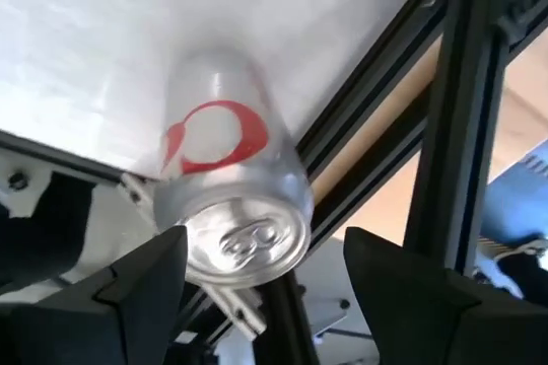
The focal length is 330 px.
**Question:** Estimate the sideways and vertical offset of the thin black post at [284, 346] from the gripper's line of sight. A rough figure will do.
**Answer:** Right by 0.02 m, down by 0.09 m.

**Question:** Would the hand remain short of the thin black post at [284, 346] following a 0.02 m forward move along its axis? Write 1 for yes and 0 for no.
**Answer:** 1

**Question:** Hey, is the can at [231, 191] within 0.01 m of your fingertips right now? Write 1 for yes and 0 for no.
**Answer:** 0

